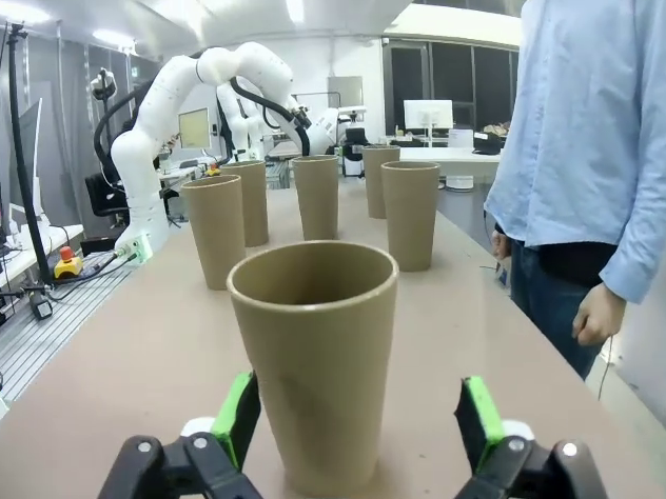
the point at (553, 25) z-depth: 50 cm
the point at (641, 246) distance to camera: 44 cm
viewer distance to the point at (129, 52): 445 cm
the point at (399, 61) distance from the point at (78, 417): 645 cm
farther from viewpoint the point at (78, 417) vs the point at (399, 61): the point at (399, 61)
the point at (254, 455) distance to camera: 26 cm
